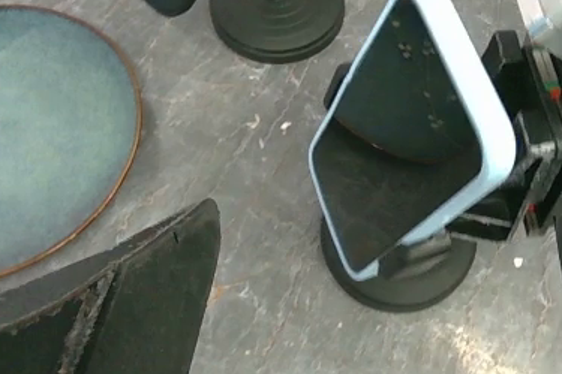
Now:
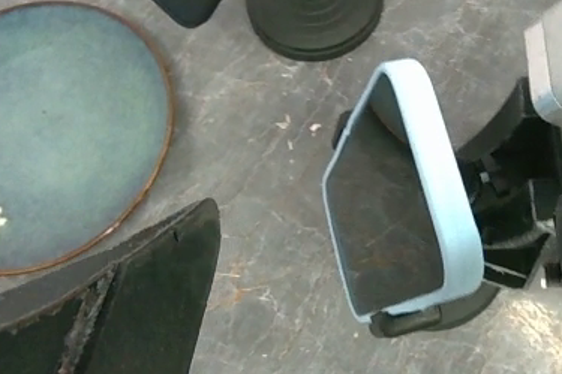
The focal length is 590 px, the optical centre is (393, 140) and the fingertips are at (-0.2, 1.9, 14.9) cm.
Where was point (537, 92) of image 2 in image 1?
[529, 18]
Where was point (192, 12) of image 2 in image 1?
[174, 0]
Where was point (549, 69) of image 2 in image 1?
out of view
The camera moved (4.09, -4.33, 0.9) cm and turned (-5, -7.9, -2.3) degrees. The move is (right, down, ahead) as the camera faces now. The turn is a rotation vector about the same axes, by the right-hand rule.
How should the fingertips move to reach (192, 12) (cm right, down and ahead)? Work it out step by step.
Same point in image 1: (174, 0)
Lens distortion: small
With the camera's turn undone = (174, 0) rotated by (5, 7.9, 2.3) degrees = (265, -56)
Shift in x = 265 - 192 = 73 px
Pixels from centre = 265 - 393 = -128 px
Depth = (focal length * move right - pixels from centre * move ahead) / shift = (590 * 4.09 - (-128) * 0.9) / 73 = (2413.1 - (-115.2)) / 73 = 2528.3 / 73 = 34.6 cm
Right of the camera = (x - centre x) * depth / focal length = (192 - 393) * 34.6 / 590 = -11.8 cm
Down from the camera = (y - centre y) * depth / focal length = (12 - 140) * 34.6 / 590 = -7.5 cm
Offset = (right, down, depth) - fingertips = (-11.8, -7.5, 34.6) - (-0.2, 1.9, 14.9) = (-11.6, -9.4, 19.7) cm
Between the fingers? no
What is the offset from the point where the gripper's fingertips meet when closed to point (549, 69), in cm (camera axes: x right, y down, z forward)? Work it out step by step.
Same point in image 1: out of view, so can't triangulate
Depth by eye ~ 19.6 cm
Right of the camera = (x - centre x) * depth / focal length = (549 - 393) * 19.6 / 590 = 5.2 cm
Down from the camera = (y - centre y) * depth / focal length = (69 - 140) * 19.6 / 590 = -2.4 cm
Offset = (right, down, depth) - fingertips = (5.2, -2.4, 19.6) - (-0.2, 1.9, 14.9) = (5.4, -4.3, 4.7) cm
Between the fingers? no
